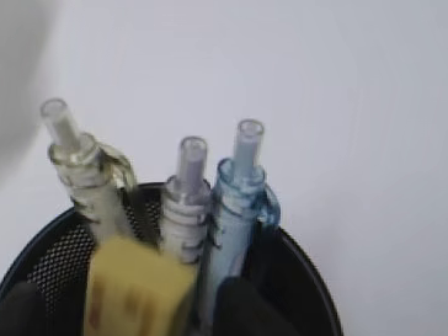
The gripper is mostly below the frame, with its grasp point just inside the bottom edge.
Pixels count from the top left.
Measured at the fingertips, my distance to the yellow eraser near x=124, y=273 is 1 centimetre.
